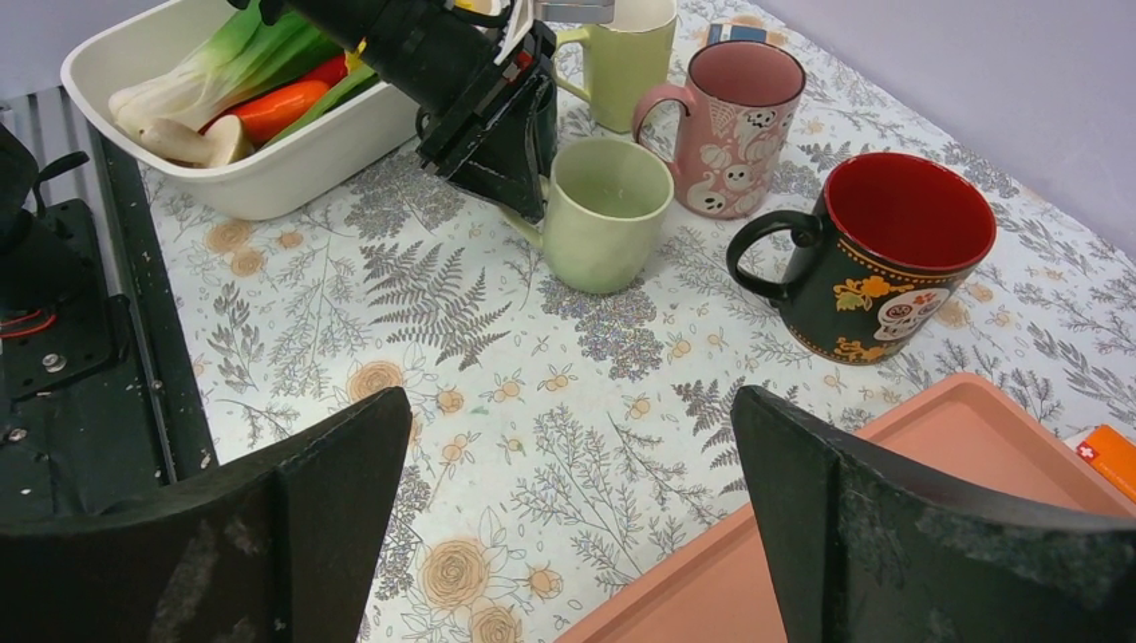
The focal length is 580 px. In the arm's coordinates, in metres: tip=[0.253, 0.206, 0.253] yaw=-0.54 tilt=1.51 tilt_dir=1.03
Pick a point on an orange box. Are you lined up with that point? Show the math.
Orange box: pixel (1105, 449)
Going straight down, the gripper lands at: (571, 597)
Gap right in the picture ≈ 0.329 m
Gap up in the picture ≈ 0.075 m
Picture right, in the arm's axes = (cos(yaw), sin(yaw)) = (cos(-0.54), sin(-0.54)) = (0.858, -0.514)
Picture up, in the arm's axes = (-sin(yaw), cos(yaw)) = (0.514, 0.858)
Move = gap right × picture right + gap up × picture up = 0.329 × (0.858, -0.514) + 0.075 × (0.514, 0.858) = (0.321, -0.105) m
New position = tip + move = (0.253, 0.206) + (0.321, -0.105) = (0.574, 0.101) m
Distance to move = √(0.321² + (-0.105)²) = 0.338 m
Lined up (within 0.02 m)? 0.338 ≥ 0.02, so no
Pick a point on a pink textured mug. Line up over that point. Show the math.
Pink textured mug: pixel (750, 83)
Going straight down, the gripper lands at: (571, 597)
Gap right in the picture ≈ 0.144 m
Gap up in the picture ≈ 0.359 m
Picture right, in the arm's axes = (cos(yaw), sin(yaw)) = (cos(-0.54), sin(-0.54)) = (0.858, -0.514)
Picture up, in the arm's axes = (-sin(yaw), cos(yaw)) = (0.514, 0.858)
Move = gap right × picture right + gap up × picture up = 0.144 × (0.858, -0.514) + 0.359 × (0.514, 0.858) = (0.308, 0.234) m
New position = tip + move = (0.253, 0.206) + (0.308, 0.234) = (0.561, 0.440) m
Distance to move = √(0.308² + 0.234²) = 0.387 m
Lined up to begin with (within 0.02 m)? 0.387 ≥ 0.02, so no
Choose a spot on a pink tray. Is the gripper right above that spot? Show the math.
Pink tray: pixel (959, 427)
Going straight down, the gripper lands at: (571, 597)
Gap right in the picture ≈ 0.257 m
Gap up in the picture ≈ 0.098 m
Picture right, in the arm's axes = (cos(yaw), sin(yaw)) = (cos(-0.54), sin(-0.54)) = (0.858, -0.514)
Picture up, in the arm's axes = (-sin(yaw), cos(yaw)) = (0.514, 0.858)
Move = gap right × picture right + gap up × picture up = 0.257 × (0.858, -0.514) + 0.098 × (0.514, 0.858) = (0.271, -0.048) m
New position = tip + move = (0.253, 0.206) + (0.271, -0.048) = (0.524, 0.158) m
Distance to move = √(0.271² + (-0.048)²) = 0.275 m
Lined up (within 0.02 m)? 0.275 ≥ 0.02, so no
